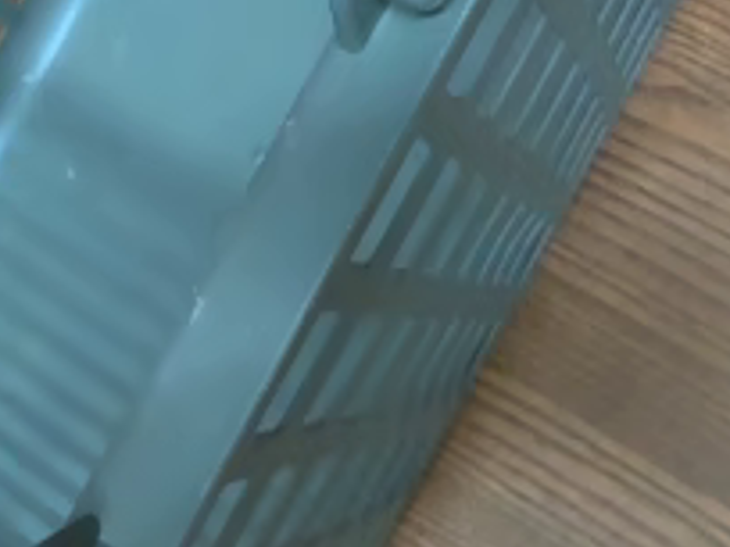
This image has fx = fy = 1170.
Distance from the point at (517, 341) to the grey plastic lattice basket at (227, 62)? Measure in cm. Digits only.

15.6

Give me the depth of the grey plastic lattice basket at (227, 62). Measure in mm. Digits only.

454

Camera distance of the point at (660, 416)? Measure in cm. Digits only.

39.8

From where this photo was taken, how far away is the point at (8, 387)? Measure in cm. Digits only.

47.8

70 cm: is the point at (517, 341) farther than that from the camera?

no

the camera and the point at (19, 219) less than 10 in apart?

no

